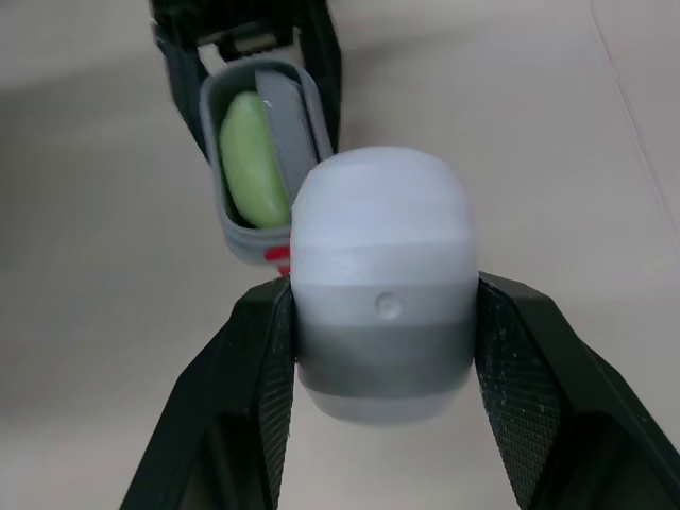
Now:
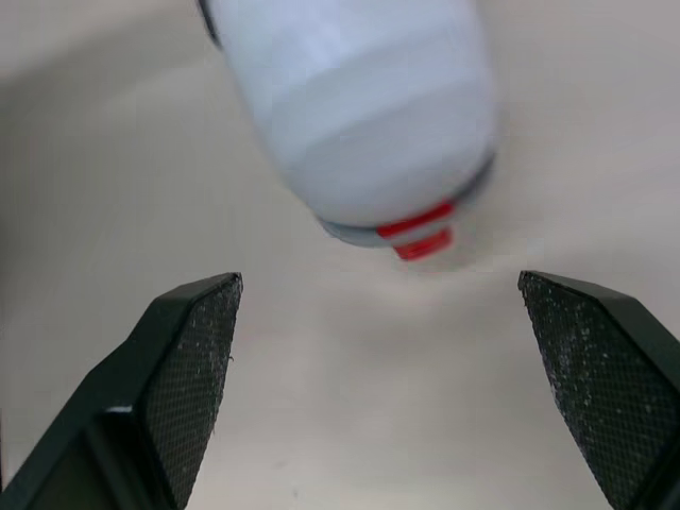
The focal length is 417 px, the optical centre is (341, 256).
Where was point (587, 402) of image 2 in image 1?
on the gripper
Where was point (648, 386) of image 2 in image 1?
on the gripper
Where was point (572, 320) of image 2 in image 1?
on the gripper
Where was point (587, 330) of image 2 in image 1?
on the gripper
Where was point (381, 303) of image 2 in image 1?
hidden
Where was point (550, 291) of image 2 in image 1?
on the gripper
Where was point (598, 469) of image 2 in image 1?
on the gripper
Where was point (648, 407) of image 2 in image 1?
on the gripper
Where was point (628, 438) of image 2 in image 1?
on the gripper
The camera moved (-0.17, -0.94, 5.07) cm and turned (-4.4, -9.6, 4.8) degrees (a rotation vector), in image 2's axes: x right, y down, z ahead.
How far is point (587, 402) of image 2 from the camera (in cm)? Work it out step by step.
In image 1: it moves with the camera, so can't triangulate
Estimated depth ~ 7.5 cm
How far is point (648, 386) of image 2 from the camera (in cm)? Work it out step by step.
In image 1: it moves with the camera, so can't triangulate
Estimated depth ~ 6.0 cm
